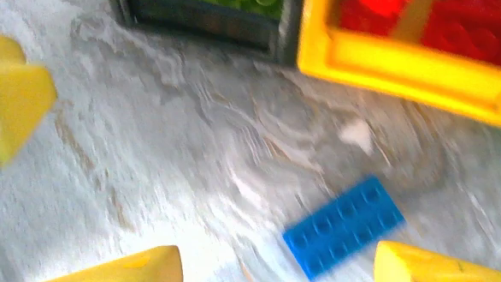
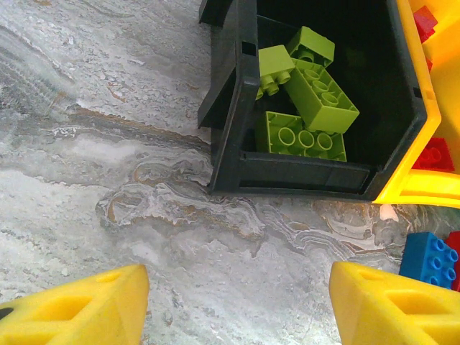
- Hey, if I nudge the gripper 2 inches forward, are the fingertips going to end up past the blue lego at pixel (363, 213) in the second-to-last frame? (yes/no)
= no
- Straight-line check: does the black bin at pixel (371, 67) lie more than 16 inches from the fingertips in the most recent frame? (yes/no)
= no
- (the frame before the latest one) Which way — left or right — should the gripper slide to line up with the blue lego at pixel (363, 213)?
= right
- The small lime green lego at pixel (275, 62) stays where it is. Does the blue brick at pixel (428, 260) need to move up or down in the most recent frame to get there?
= up
